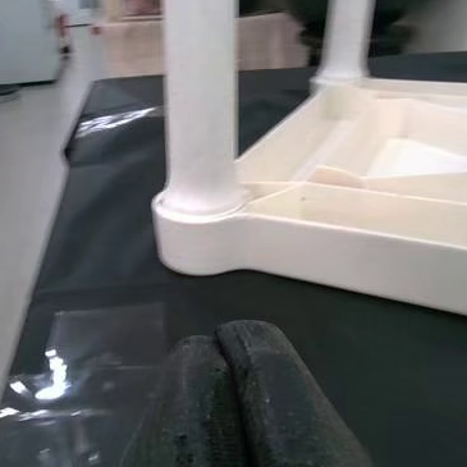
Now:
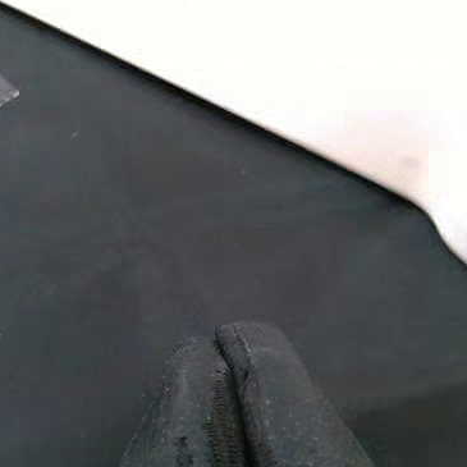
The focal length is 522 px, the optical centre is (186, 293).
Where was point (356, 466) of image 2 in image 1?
on the gripper
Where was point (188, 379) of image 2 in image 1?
on the gripper
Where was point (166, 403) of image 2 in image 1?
on the gripper
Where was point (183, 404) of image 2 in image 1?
on the gripper
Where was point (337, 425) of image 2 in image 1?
on the gripper
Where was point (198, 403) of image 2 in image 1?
on the gripper
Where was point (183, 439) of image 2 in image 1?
on the gripper
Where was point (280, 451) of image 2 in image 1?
on the gripper
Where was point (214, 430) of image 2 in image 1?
on the gripper
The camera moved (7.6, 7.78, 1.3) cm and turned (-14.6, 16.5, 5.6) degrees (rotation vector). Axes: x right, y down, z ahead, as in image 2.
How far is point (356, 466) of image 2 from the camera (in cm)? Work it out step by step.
Match in image 1: it moves with the camera, so can't triangulate
Estimated depth ≈ 5.8 cm
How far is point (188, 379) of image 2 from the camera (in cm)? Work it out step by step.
Match in image 1: it moves with the camera, so can't triangulate
Estimated depth ≈ 7.1 cm
